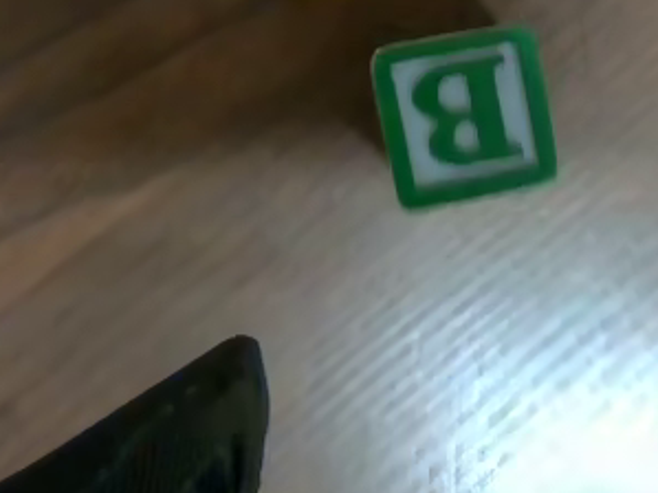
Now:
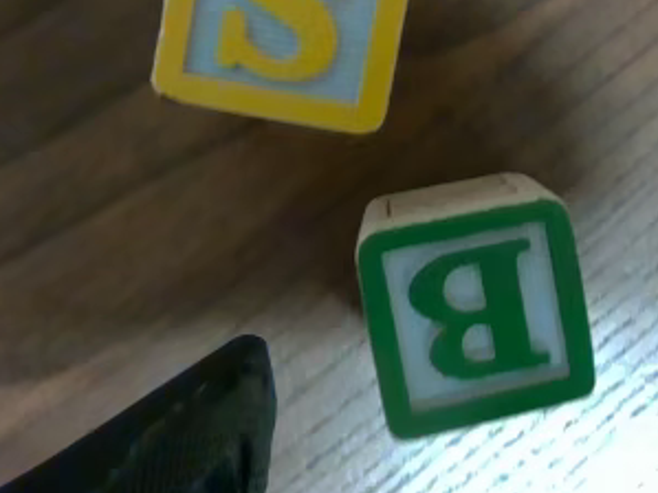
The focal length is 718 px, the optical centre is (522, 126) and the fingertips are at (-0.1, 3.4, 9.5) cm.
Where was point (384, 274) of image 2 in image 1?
[393, 80]
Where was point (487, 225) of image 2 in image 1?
[471, 44]
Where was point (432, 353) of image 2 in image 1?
[430, 144]
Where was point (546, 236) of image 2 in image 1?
[517, 53]
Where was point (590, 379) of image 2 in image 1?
[554, 166]
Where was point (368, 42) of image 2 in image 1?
out of view
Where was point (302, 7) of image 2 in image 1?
out of view
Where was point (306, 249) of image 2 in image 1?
[332, 92]
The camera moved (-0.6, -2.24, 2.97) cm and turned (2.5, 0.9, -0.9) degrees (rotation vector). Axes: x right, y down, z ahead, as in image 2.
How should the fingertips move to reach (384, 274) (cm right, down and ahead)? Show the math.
In image 1: (393, 80)
Lens distortion: small
Without the rotation = (393, 80) rotated by (-2.5, -0.9, 0.9) degrees = (382, 109)
Disparity in y = 109 - 274 = -165 px
Pixels from centre = 109 - 126 = -17 px
Depth = (focal length * move down - pixels from centre * move ahead) / disparity = (718 * (-2.24) - (-17) * 2.97) / (-165) = (-1608.32 - (-50.49)) / (-165) = -1557.83 / (-165) = 9.4 cm
Right of the camera = (x - centre x) * depth / focal length = (384 - 522) * 9.4 / 718 = -1.8 cm
Down from the camera = (y - centre y) * depth / focal length = (274 - 126) * 9.4 / 718 = 1.9 cm
From the fingertips = (right, down, depth) - fingertips = (-1.8, 1.9, 9.4) - (-0.1, 3.4, 9.5) = (-1.7, -1.5, -0.1) cm
Would closing now pinch that exact spot? maybe
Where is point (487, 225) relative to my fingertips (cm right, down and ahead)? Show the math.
In image 1: (471, 44)
Lens distortion: small
Without the rotation = (471, 44) rotated by (-2.5, -0.9, 0.9) degrees = (461, 75)
Disparity in y = 75 - 225 = -150 px
Pixels from centre = 75 - 126 = -51 px
Depth = (focal length * move down - pixels from centre * move ahead) / disparity = (718 * (-2.24) - (-51) * 2.97) / (-150) = (-1608.32 - (-151.47)) / (-150) = -1456.85 / (-150) = 9.7 cm
Right of the camera = (x - centre x) * depth / focal length = (487 - 522) * 9.7 / 718 = -0.5 cm
Down from the camera = (y - centre y) * depth / focal length = (225 - 126) * 9.7 / 718 = 1.3 cm
From the fingertips = (right, down, depth) - fingertips = (-0.5, 1.3, 9.7) - (-0.1, 3.4, 9.5) = (-0.4, -2.1, 0.2) cm
Would closing now pinch that exact spot? maybe
